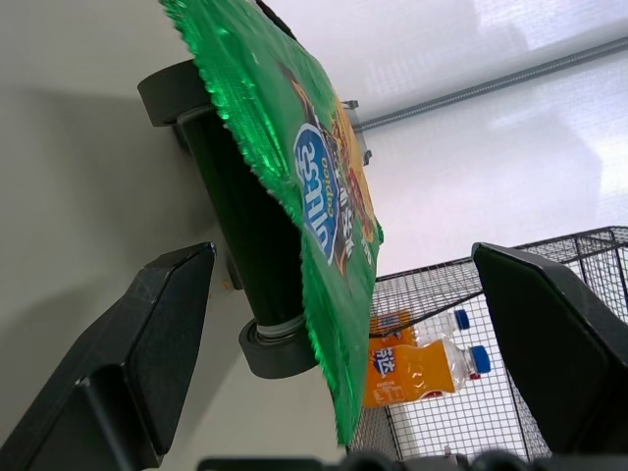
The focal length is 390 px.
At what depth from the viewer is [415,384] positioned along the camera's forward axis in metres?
0.421

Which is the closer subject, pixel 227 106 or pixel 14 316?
pixel 227 106

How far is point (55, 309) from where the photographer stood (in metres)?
0.116

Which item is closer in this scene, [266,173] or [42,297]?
[266,173]

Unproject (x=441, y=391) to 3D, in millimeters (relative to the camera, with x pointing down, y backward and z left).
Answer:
(170, -421, -139)

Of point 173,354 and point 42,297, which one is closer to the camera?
point 173,354

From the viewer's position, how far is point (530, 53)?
0.783 meters

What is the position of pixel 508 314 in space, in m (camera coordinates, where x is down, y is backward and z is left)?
(0.018, -0.090, -0.046)

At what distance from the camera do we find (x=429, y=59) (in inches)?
31.90

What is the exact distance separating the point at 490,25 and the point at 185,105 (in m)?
0.864

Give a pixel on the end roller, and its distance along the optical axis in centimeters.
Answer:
(277,346), 11.7 centimeters

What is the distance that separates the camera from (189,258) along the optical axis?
0.091 m

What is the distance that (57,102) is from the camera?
0.460ft

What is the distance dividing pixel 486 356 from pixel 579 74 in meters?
0.692

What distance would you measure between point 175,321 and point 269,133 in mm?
42

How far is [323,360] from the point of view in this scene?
8.1cm

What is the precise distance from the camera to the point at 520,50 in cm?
78.4
